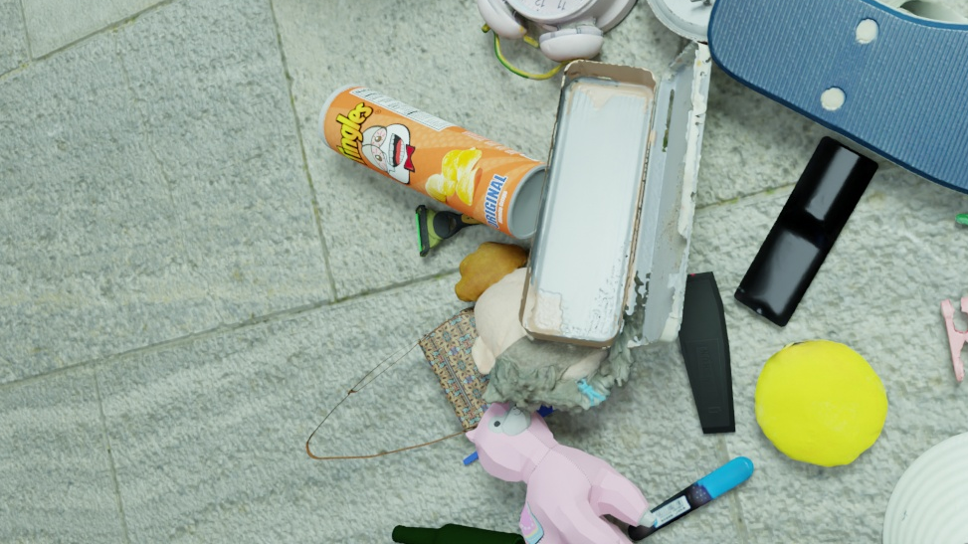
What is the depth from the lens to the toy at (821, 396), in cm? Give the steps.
Edge pixels: (754, 403), (888, 403)
Actual size across the line of sight ≈ 9.6 cm
Size in pixels = 888 − 754 = 134 px
Focal length ≈ 910 px
Depth = focal length × actual size ÷ size in pixels = 910 × 9.6 ÷ 134 = 65.2 cm
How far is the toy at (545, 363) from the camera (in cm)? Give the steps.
Edge pixels: (475, 328), (631, 330)
Actual size across the line of sight ≈ 12.2 cm
Size in pixels = √((631 − 475)² + (330 − 328)²) = 156 px
Depth = focal length × actual size ÷ size in pixels = 910 × 12.2 ÷ 156 = 71.2 cm
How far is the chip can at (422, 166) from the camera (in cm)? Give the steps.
Edge pixels: (320, 114), (539, 210)
Actual size across the line of sight ≈ 19.7 cm
Size in pixels = √((539 − 320)² + (210 − 114)²) = 239 px
Depth = focal length × actual size ÷ size in pixels = 910 × 19.7 ÷ 239 = 75.0 cm
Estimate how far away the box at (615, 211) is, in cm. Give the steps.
Edge pixels: (633, 67), (598, 346)
Actual size across the line of sight ≈ 20.0 cm
Size in pixels = √((633 − 598)² + (346 − 67)²) = 281 px
Depth = focal length × actual size ÷ size in pixels = 910 × 20.0 ÷ 281 = 64.8 cm
